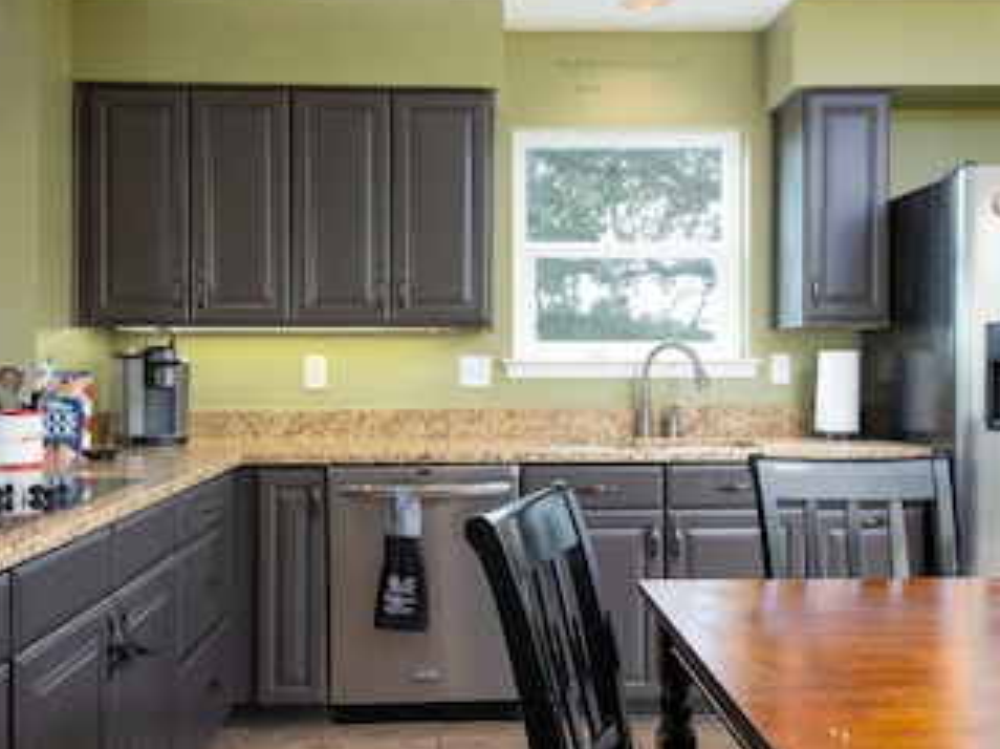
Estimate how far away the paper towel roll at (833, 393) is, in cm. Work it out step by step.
Edge pixels: (836, 349), (836, 437)
Physical size ≈ 32.4 cm
Size in pixels = 437 - 349 = 88 px
Focal length ≈ 1080 px
Depth = focal length * physical size / size in pixels = 1080 * 32.4 / 88 = 397.6 cm
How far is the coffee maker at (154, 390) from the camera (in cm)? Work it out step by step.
Edge pixels: (172, 335), (176, 445)
Physical size ≈ 37.5 cm
Size in pixels = sqrt((176 - 172)^2 + (445 - 335)^2) = 110 px
Depth = focal length * physical size / size in pixels = 1080 * 37.5 / 110 = 368.2 cm
